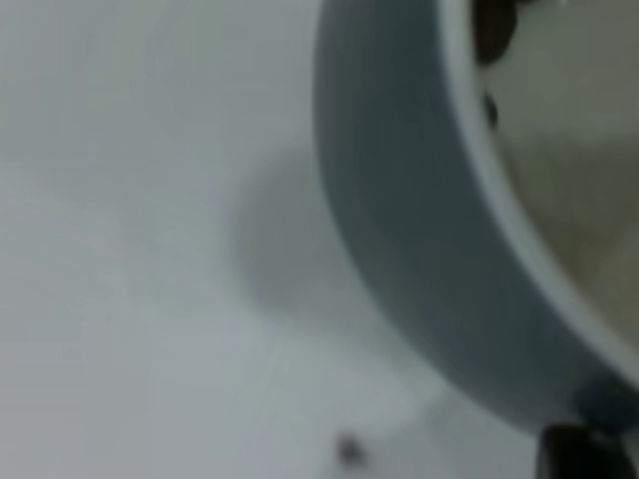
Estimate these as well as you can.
the spot at (223, 123) distance to camera: 20.0 centimeters
the spot at (44, 146) distance to camera: 19.9 centimeters
the spot at (173, 103) distance to camera: 20.0 centimeters
the spot at (546, 9) distance to camera: 19.5 centimeters
the spot at (144, 3) distance to camera: 20.2 centimeters
the spot at (98, 292) distance to camera: 19.7 centimeters
